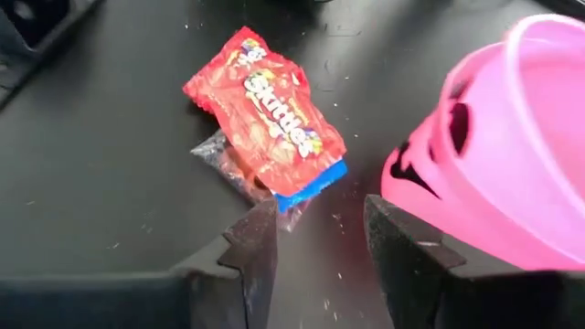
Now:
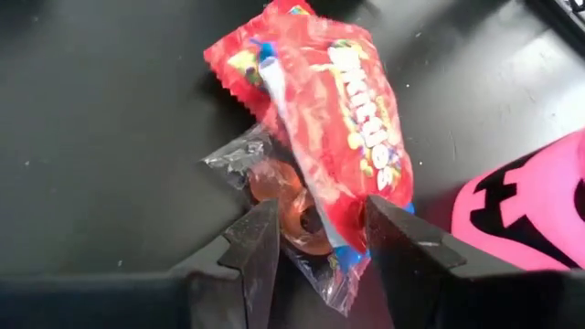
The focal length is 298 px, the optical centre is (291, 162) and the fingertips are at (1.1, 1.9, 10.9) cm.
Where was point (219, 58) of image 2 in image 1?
[193, 89]
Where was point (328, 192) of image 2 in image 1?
[263, 166]
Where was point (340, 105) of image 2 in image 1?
[258, 113]
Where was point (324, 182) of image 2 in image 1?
[259, 161]
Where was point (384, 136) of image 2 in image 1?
[298, 122]
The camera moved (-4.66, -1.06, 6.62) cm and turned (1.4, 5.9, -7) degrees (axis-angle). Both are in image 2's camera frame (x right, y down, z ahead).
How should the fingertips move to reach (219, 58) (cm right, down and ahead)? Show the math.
Match in image 1: (193, 89)
Lens distortion: small
Without the rotation = (193, 89) rotated by (-1.4, -5.9, 7) degrees = (168, 80)
Disparity in x = 168 - 219 = -51 px
Pixels from centre = 168 - 291 = -123 px
Depth = (focal length × move right - pixels from centre × move ahead) / disparity = (298 × (-4.66) - (-123) × 6.62) / (-51) = (-1388.68 - (-814.26)) / (-51) = -574.42 / (-51) = 11.3 cm
Right of the camera = (x - centre x) × depth / focal length = (219 - 291) × 11.3 / 298 = -2.7 cm
Down from the camera = (y - centre y) × depth / focal length = (58 - 162) × 11.3 / 298 = -3.9 cm
Offset = (right, down, depth) - fingertips = (-2.7, -3.9, 11.3) - (1.1, 1.9, 10.9) = (-3.8, -5.8, 0.4) cm
Between the fingers? no
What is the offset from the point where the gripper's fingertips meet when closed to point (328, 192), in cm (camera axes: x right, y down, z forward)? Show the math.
Match in image 1: (263, 166)
Lens distortion: small
Without the rotation = (263, 166) rotated by (-1.4, -5.9, 7) degrees = (231, 168)
Disparity in x = 231 - 328 = -97 px
Pixels from centre = 231 - 291 = -60 px
Depth = (focal length × move right - pixels from centre × move ahead) / disparity = (298 × (-4.66) - (-60) × 6.62) / (-97) = (-1388.68 - (-397.2)) / (-97) = -991.48 / (-97) = 10.2 cm
Right of the camera = (x - centre x) × depth / focal length = (328 - 291) × 10.2 / 298 = 1.3 cm
Down from the camera = (y - centre y) × depth / focal length = (192 - 162) × 10.2 / 298 = 1.0 cm
Offset = (right, down, depth) - fingertips = (1.3, 1.0, 10.2) - (1.1, 1.9, 10.9) = (0.2, -0.9, -0.7) cm
Between the fingers? maybe
